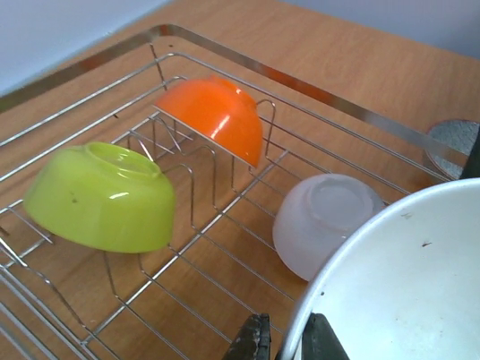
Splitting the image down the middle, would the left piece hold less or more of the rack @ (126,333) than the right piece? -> More
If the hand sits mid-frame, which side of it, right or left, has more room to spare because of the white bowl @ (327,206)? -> Left
